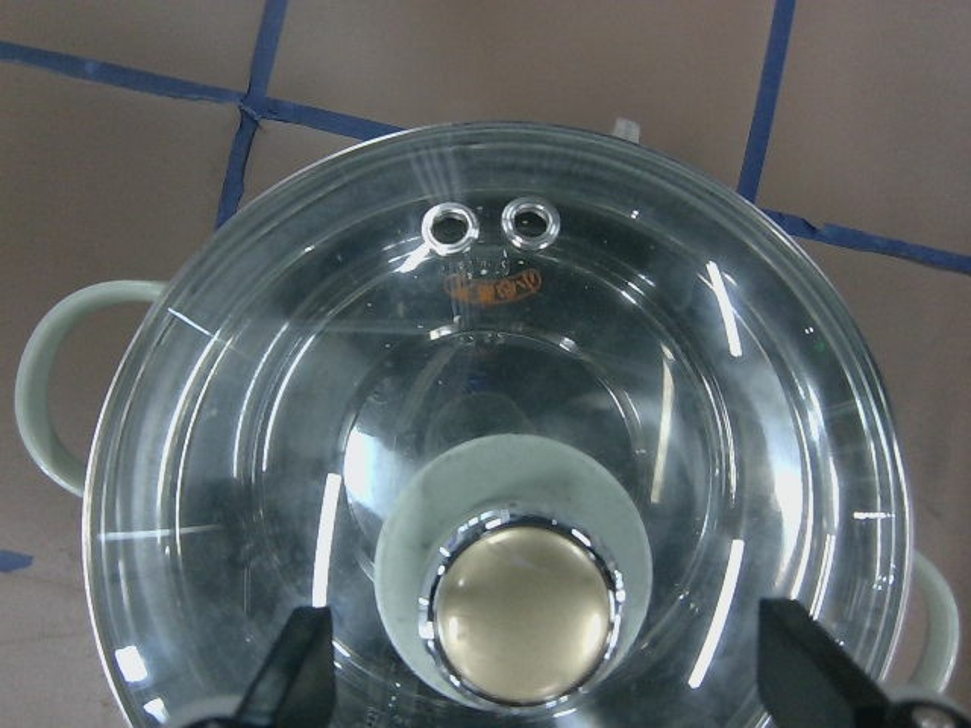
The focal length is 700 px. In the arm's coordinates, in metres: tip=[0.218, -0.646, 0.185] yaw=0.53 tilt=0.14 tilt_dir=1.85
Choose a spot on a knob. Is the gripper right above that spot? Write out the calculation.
Knob: at (525, 610)
Spot straight below the gripper: (542, 622)
Offset right in the picture ≈ -0.005 m
Offset up in the picture ≈ 0.007 m
Picture right, in the arm's axes = (cos(yaw), sin(yaw)) = (cos(0.53), sin(0.53)) = (0.863, 0.506)
Picture up, in the arm's axes = (-sin(yaw), cos(yaw)) = (-0.506, 0.863)
Move = offset right · picture right + offset up · picture up = -0.005 · (0.863, 0.506) + 0.007 · (-0.506, 0.863) = (-0.008, 0.004) m
Goal = tip + move = (0.218, -0.646) + (-0.008, 0.004) = (0.210, -0.642) m
Length of the move = √((-0.008)² + 0.004²) = 0.009 m
Lined up (within 0.02 m)? 0.009 < 0.02, so yes
